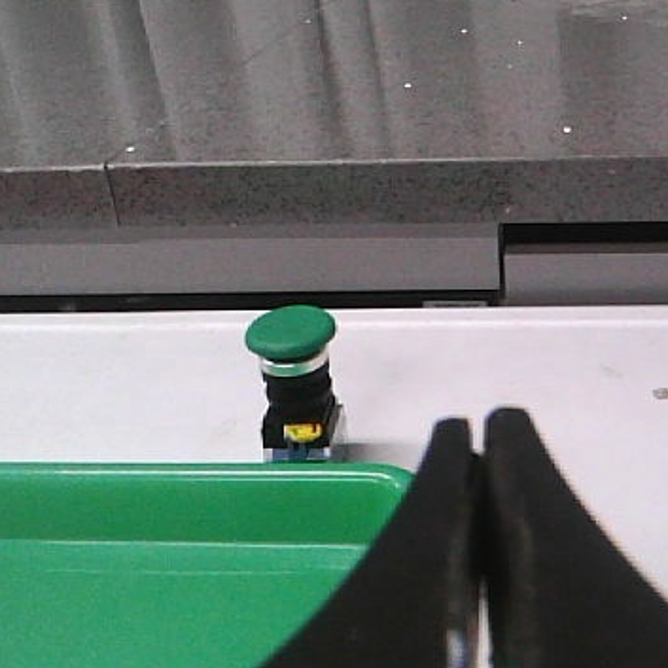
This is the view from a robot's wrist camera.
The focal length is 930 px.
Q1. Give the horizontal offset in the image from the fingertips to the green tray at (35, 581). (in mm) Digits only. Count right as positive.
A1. -178

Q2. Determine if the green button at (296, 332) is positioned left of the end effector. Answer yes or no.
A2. Yes.

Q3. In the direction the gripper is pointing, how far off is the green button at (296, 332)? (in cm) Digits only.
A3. 25.7

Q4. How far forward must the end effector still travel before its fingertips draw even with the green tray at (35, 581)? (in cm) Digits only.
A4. 20.1

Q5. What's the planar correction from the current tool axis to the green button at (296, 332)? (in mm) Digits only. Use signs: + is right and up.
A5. -80, -108

